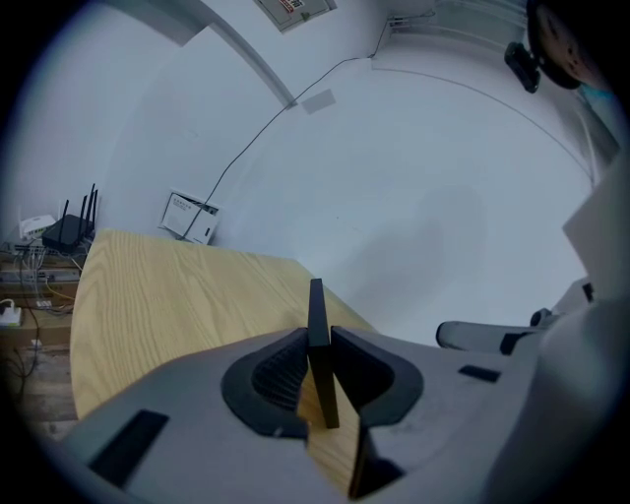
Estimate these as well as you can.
What's the camera's distance to the surface at (348,257)?
(1) 10.9 in (2) 21.5 in (3) 5.5 in (4) 2.8 in
2
How much is the distance from the surface at (403,306) to the surface at (348,257)?
(1) 25.2 in (2) 10.2 in (3) 16.0 in (4) 39.6 in
2
Which one is farther, camera-wise: the surface at (403,306) or the surface at (249,293)?
(1) the surface at (249,293) (2) the surface at (403,306)
2
From where the camera sits, does the surface at (404,203) lie nearer than the surface at (218,149)?
(1) No (2) Yes
2
